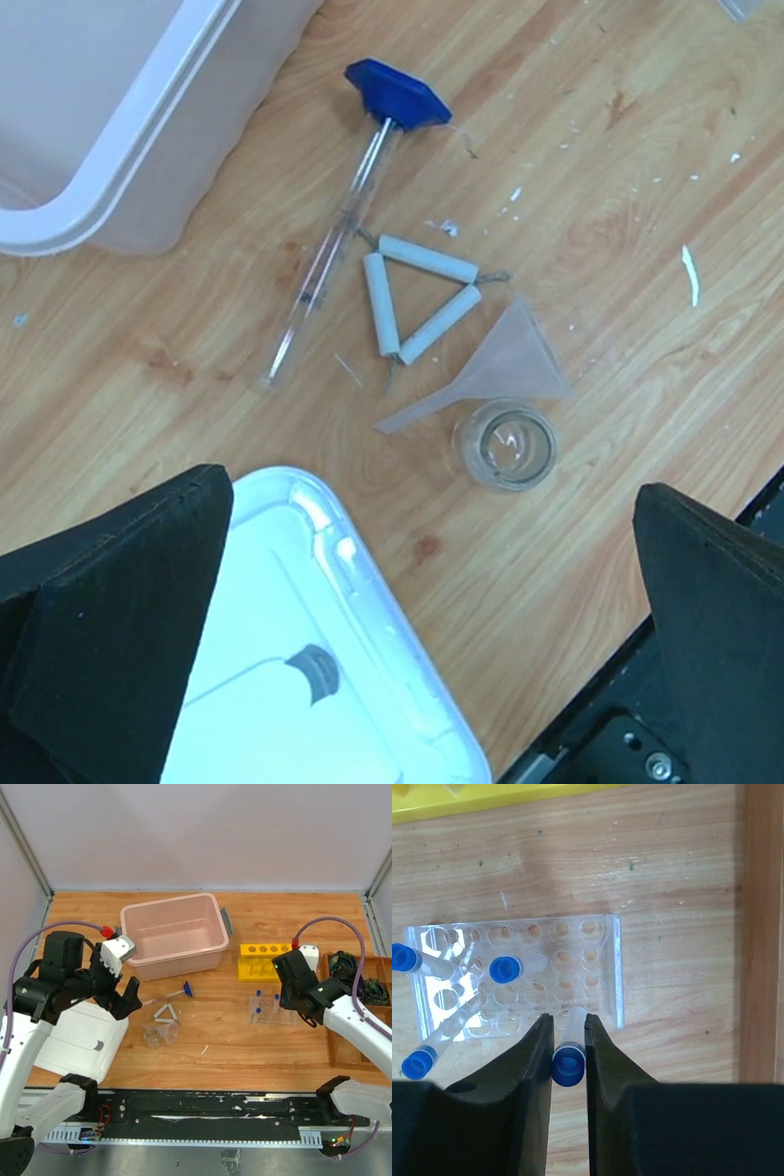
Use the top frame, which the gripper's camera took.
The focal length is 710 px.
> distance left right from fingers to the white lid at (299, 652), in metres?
left 0.070 metres
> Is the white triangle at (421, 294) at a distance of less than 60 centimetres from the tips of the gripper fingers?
yep
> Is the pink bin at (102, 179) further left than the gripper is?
yep
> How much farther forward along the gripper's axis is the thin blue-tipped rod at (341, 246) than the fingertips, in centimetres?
22.4 centimetres
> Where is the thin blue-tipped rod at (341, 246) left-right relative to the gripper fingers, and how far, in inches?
left 2.1 inches
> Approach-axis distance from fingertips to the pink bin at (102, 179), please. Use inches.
4.7 inches
